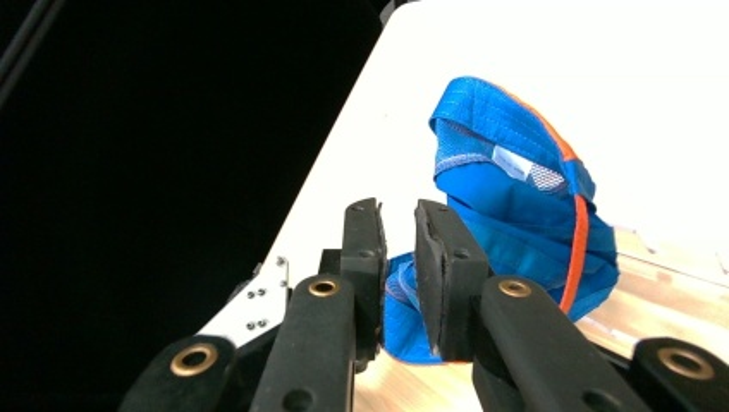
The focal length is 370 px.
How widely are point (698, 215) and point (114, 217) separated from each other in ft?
3.801

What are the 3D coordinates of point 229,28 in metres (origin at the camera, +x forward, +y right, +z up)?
(1.011, -0.363, 0.488)

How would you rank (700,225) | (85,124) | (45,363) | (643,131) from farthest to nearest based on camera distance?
(45,363) → (85,124) → (643,131) → (700,225)

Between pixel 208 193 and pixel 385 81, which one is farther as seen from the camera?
pixel 208 193

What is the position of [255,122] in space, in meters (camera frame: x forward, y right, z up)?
(1.136, -0.328, 0.257)

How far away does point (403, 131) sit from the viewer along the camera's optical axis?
0.508 meters

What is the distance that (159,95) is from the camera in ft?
3.157

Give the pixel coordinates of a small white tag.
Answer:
[514,163]

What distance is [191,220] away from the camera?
111.7cm

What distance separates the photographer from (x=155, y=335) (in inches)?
46.09

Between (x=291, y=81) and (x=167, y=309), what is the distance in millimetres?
816

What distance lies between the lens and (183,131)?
1023 millimetres

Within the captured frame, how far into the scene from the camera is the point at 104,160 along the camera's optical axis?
36.82 inches

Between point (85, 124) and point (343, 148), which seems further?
point (85, 124)

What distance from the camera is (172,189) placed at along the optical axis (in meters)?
1.055

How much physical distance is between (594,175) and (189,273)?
1.152 metres

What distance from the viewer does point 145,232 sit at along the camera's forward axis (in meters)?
1.049

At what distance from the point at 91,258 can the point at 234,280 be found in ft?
1.381
